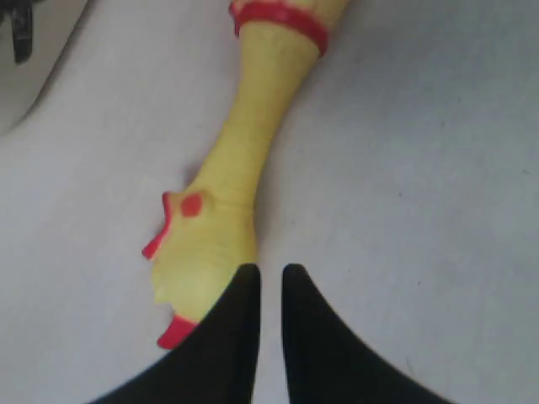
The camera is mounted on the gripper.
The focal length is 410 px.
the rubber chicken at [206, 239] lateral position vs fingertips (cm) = left: 3.0
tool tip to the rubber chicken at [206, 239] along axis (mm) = 64
